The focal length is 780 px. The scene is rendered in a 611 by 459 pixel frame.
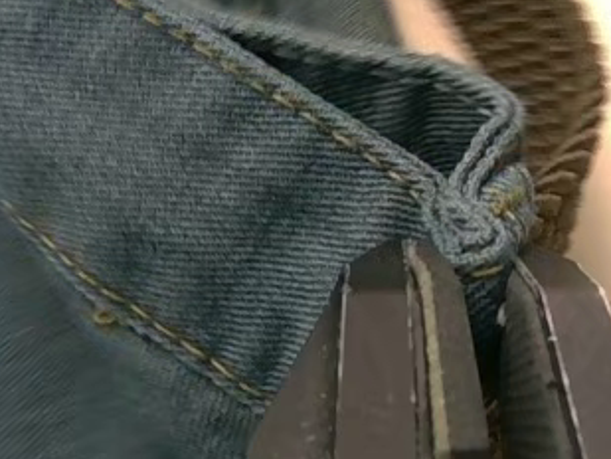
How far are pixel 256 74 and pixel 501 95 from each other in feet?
0.11

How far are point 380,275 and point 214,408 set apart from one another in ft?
0.16

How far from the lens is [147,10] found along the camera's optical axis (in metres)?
0.11

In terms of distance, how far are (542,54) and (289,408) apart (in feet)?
0.40

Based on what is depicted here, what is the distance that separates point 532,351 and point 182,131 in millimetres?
62

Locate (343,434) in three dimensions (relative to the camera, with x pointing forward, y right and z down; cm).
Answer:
(6.2, 0.3, 1.6)

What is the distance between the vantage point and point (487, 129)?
99 millimetres

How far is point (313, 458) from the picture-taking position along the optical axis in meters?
0.06

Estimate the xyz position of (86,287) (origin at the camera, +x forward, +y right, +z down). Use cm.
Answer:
(12.3, -3.3, 0.9)

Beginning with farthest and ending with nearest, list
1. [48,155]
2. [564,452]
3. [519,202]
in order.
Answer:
[48,155]
[519,202]
[564,452]

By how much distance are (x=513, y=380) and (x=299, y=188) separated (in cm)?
4.3

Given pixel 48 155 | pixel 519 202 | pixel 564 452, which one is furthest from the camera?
pixel 48 155

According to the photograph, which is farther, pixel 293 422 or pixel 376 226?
pixel 376 226

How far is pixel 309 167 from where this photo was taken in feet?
0.35

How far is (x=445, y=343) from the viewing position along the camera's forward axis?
70 millimetres

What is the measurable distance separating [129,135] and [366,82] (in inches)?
1.36

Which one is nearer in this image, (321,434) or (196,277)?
(321,434)

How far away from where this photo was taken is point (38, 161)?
0.410 ft

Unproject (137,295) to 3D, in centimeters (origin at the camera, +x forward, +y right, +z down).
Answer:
(11.9, -2.4, 1.0)

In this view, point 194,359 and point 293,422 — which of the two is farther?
point 194,359

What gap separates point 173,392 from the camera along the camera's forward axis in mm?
121

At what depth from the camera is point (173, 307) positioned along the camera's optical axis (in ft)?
0.38

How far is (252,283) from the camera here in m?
0.11
